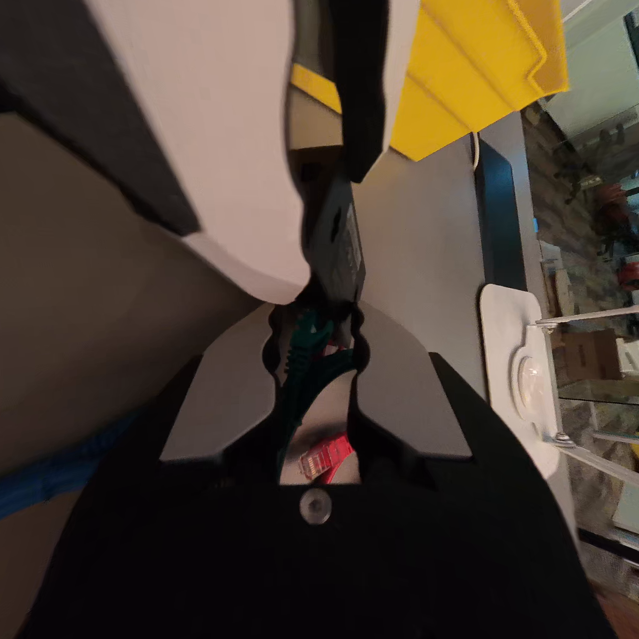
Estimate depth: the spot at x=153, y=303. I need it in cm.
It's roughly 12.1 centimeters from the lens.
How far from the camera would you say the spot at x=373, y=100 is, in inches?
3.2 inches.
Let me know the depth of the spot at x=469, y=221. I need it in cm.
It's 29.6 centimeters away.
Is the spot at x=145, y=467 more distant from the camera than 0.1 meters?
no
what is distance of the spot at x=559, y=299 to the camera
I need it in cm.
It's 252.3 centimeters away.
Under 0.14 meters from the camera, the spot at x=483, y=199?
no
